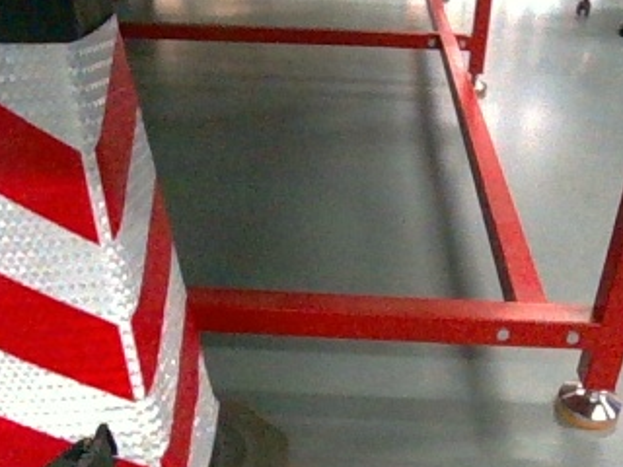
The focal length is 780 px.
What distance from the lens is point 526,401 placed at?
0.977 meters

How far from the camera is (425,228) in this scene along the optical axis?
139.0 cm

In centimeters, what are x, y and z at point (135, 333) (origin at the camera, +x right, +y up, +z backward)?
(-13.1, -7.6, -58.3)

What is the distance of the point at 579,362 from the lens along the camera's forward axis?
95.5 cm

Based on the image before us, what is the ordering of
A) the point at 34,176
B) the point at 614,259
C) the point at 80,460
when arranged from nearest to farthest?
the point at 80,460, the point at 34,176, the point at 614,259

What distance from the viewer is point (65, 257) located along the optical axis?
21.66 inches

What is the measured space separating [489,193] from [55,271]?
30.75 inches

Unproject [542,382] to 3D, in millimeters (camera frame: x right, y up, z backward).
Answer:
(303, -197, -1010)

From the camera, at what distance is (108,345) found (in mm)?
577

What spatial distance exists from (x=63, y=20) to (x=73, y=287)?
7.12 inches

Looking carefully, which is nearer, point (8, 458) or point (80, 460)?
point (80, 460)

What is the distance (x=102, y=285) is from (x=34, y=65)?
0.155m

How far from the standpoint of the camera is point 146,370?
602 mm

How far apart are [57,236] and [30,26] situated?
0.454ft

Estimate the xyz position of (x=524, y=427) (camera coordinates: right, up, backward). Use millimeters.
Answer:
(260, -238, -937)

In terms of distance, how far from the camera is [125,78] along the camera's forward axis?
0.590 meters

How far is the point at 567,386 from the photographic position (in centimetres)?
97.3

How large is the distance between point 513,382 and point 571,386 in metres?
0.075

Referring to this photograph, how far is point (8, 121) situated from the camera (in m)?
0.516

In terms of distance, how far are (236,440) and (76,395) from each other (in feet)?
0.969

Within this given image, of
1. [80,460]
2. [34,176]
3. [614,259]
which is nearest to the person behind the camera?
[80,460]

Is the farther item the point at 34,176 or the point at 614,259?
the point at 614,259
